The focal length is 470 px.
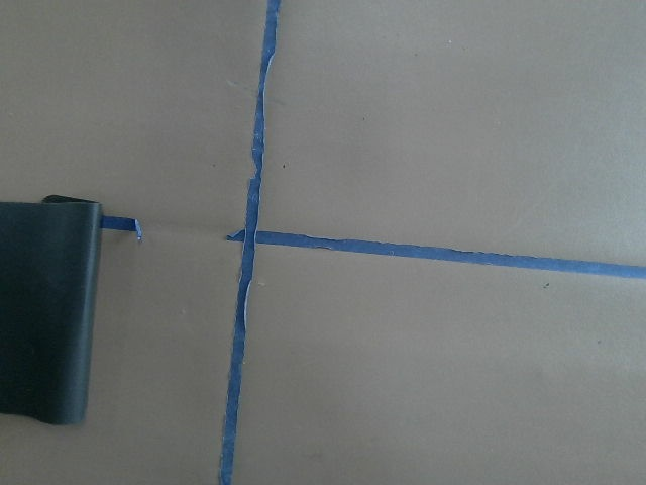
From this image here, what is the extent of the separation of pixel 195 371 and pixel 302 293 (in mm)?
105

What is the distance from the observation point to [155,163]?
36.7 centimetres

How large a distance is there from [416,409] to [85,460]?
0.876 ft

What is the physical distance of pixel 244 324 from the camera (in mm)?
372

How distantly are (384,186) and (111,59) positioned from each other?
0.773ft

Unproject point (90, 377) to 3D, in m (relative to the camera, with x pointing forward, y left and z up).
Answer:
(0.368, 0.185, -0.108)

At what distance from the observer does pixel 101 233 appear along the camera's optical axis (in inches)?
14.35

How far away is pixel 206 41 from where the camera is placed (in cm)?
36.7

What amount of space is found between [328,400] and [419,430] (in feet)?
0.257

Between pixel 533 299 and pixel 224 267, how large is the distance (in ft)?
0.825

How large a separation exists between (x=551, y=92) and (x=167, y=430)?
0.412 meters

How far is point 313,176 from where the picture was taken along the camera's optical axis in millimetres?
372

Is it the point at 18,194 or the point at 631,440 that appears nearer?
the point at 18,194

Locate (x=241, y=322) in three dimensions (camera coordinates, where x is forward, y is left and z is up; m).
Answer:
(0.372, 0.066, -0.065)

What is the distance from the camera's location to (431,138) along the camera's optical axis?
0.375 m

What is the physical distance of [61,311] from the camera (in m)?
0.353

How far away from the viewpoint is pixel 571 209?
381 mm

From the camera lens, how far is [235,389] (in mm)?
373

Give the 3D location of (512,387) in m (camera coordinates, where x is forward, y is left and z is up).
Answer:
(0.382, -0.154, -0.120)
